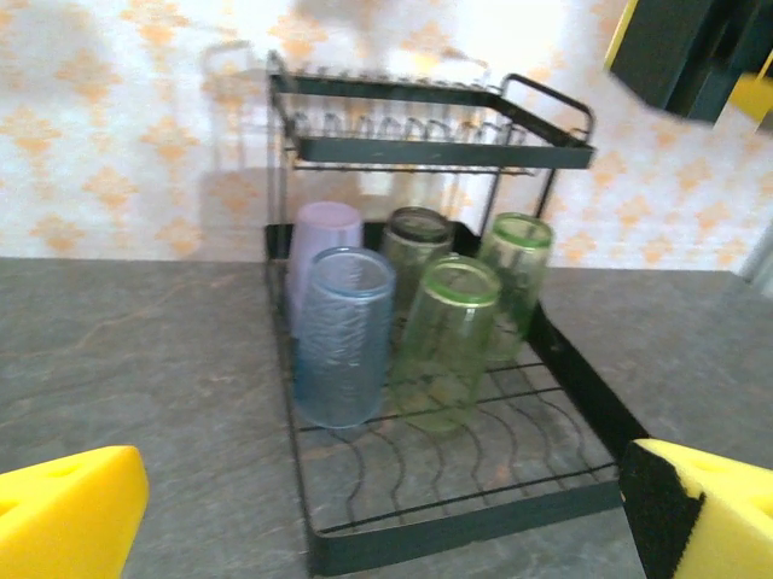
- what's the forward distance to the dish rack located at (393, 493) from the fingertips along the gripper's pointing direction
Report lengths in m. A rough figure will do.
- 0.20 meters.
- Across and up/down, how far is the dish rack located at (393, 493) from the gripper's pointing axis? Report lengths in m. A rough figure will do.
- Right by 0.01 meters and down by 0.23 meters.
